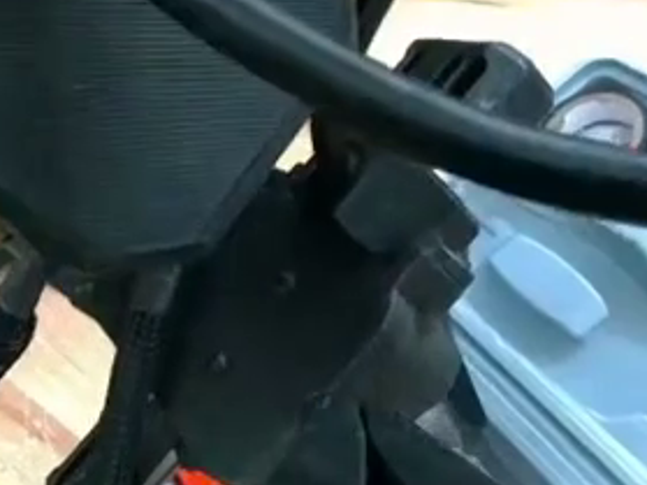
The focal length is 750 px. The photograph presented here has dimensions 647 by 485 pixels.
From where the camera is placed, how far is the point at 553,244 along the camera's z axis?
0.987 feet

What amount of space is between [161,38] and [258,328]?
6.0 centimetres

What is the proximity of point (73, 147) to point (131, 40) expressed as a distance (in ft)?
0.048

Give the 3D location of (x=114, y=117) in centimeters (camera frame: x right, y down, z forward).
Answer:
(-2.5, -1.5, 9.2)

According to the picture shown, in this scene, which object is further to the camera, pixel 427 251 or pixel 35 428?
pixel 35 428

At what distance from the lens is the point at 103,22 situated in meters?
0.090

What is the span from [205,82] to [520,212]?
9.40 inches

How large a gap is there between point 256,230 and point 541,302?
17.4cm

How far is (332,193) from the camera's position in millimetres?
135

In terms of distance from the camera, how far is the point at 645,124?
313 mm

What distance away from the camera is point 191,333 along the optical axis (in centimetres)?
13.9

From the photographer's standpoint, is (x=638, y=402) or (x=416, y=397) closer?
(x=416, y=397)

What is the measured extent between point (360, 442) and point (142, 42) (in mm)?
54

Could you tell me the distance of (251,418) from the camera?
0.440 ft

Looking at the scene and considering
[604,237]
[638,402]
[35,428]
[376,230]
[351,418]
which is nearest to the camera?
[351,418]

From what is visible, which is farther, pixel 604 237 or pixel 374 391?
pixel 604 237

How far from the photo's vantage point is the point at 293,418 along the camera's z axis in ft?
0.433

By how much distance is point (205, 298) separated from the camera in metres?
0.140

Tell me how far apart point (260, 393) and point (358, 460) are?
0.055 metres

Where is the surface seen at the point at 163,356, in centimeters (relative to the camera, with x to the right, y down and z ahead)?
(-3.0, 2.2, 14.0)

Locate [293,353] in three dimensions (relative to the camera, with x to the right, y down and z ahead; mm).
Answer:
(-6, 20, 133)

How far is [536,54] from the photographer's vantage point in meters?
0.362

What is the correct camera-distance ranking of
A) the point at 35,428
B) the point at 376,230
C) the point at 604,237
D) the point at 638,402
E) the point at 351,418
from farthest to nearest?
1. the point at 35,428
2. the point at 604,237
3. the point at 638,402
4. the point at 376,230
5. the point at 351,418
